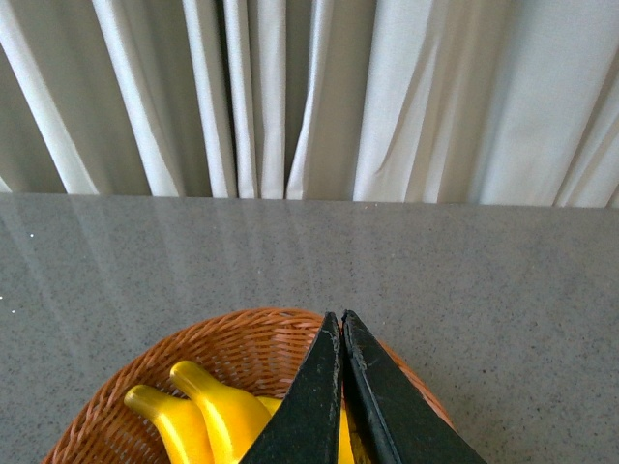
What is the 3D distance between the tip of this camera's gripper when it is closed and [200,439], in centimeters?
17.8

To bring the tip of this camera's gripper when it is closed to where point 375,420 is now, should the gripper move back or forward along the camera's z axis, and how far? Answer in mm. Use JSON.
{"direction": "back", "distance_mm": 33}

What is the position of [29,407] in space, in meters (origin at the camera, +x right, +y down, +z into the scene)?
(-0.226, 0.138, 0.308)

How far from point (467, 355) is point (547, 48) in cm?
34.4

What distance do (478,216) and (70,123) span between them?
584 mm

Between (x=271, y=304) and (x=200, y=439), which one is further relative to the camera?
(x=271, y=304)

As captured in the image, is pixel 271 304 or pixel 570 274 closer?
pixel 271 304

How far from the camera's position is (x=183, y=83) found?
52.0cm

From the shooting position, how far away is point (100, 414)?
0.240 meters

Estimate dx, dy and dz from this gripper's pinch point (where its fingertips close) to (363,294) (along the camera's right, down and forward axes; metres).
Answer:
(0.049, 0.040, 0.312)

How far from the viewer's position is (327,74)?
1.534 ft

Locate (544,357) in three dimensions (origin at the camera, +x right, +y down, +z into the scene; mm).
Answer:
(212, 110, 345)

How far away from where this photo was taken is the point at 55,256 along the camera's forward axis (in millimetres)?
470

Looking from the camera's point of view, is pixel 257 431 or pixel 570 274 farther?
pixel 570 274

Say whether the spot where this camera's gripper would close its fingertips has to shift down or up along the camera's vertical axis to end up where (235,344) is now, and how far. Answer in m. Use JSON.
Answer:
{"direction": "down", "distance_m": 0.061}

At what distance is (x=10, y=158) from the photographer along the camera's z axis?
1.923ft

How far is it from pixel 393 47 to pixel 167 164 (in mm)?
345

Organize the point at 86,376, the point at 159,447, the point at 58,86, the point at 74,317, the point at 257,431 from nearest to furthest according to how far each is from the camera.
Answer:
the point at 257,431
the point at 159,447
the point at 86,376
the point at 74,317
the point at 58,86

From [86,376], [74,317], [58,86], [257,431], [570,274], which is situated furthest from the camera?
[58,86]

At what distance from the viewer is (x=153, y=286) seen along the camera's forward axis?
0.425 meters

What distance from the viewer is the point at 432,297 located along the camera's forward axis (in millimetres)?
410

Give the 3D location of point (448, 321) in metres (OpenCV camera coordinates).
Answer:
(0.137, 0.085, 0.381)

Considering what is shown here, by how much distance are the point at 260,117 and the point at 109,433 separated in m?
0.390

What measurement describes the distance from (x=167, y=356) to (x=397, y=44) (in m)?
0.380

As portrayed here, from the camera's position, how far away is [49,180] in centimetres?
61.7

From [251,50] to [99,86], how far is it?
0.238 metres

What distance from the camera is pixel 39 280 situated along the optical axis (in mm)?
433
